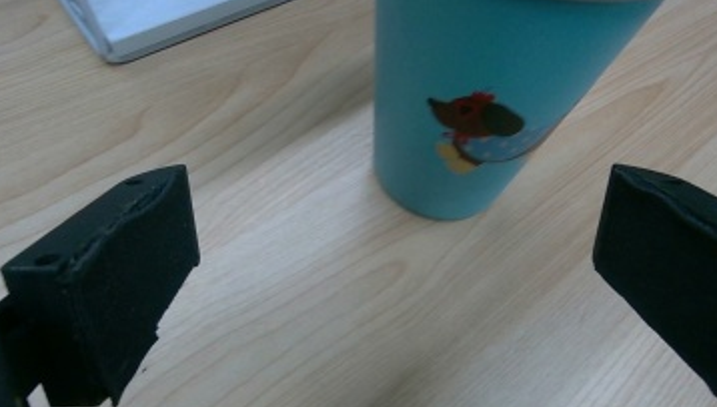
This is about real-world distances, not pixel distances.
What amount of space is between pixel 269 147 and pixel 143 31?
94mm

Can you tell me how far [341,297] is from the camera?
169mm

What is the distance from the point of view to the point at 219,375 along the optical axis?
151 millimetres

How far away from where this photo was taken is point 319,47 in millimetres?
243

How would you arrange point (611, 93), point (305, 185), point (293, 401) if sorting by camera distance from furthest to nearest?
point (611, 93)
point (305, 185)
point (293, 401)

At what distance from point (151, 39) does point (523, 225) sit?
20.7 cm

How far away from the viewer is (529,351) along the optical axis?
6.52 inches

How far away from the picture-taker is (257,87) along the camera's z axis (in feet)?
0.727

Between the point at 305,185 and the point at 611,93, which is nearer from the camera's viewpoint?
the point at 305,185

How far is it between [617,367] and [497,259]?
0.196 ft

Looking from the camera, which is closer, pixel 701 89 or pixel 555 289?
pixel 555 289

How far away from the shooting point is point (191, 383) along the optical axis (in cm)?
14.9

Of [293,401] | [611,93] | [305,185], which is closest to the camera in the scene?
[293,401]

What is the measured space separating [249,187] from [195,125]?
4.4 cm

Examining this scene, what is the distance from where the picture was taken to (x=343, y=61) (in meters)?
0.240

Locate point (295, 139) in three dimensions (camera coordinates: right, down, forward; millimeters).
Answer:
(-30, -31, 207)

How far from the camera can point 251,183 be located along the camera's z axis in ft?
0.629

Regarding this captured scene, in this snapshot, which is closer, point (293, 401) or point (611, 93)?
point (293, 401)

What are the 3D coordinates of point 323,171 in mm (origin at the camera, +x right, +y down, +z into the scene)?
(-16, -15, 199)

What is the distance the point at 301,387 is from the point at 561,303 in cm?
10.8

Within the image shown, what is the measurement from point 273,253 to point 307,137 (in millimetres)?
62

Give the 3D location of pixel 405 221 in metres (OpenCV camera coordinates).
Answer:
(0.020, 0.008, 0.189)

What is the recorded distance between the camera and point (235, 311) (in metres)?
0.162
